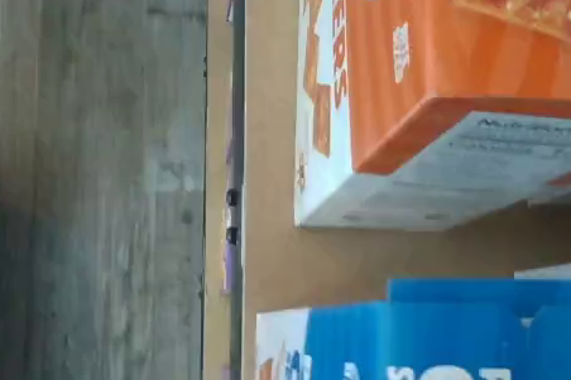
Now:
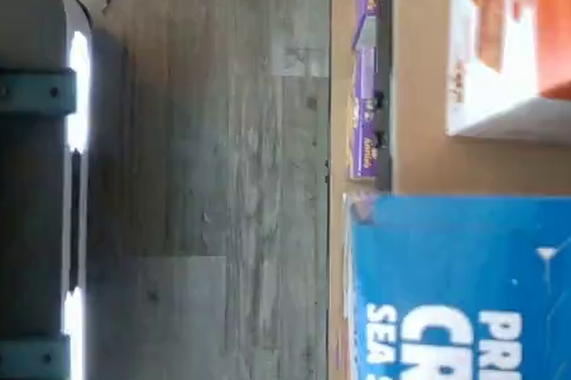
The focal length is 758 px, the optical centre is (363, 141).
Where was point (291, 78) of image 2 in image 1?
[165, 194]
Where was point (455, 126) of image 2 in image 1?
[300, 216]
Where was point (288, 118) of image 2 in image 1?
[161, 235]
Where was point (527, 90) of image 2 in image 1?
[345, 168]
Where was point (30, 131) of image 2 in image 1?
out of view
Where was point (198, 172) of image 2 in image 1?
[63, 295]
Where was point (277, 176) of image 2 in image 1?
[149, 295]
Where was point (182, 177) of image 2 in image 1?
[45, 301]
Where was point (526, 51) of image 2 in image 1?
[346, 134]
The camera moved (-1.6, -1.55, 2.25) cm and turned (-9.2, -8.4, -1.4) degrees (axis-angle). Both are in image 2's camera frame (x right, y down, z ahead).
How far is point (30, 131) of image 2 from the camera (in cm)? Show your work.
Match in image 1: out of view, so can't triangulate
Estimated depth ≈ 69.6 cm
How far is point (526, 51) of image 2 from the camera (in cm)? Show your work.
Match in image 1: (346, 134)
Lens distortion: small
Corrected for the turn = (346, 134) rotated by (9.2, 8.4, 1.4) degrees = (460, 11)
Shift in x = 460 − 526 = -66 px
Pixels from centre = 460 − 363 = 97 px
Depth = (focal length × move right − pixels from centre × move ahead) / shift = (758 × (-1.6) − 97 × 2.25) / (-66) = (-1212.8 − 218.25) / (-66) = -1431.05 / (-66) = 21.7 cm
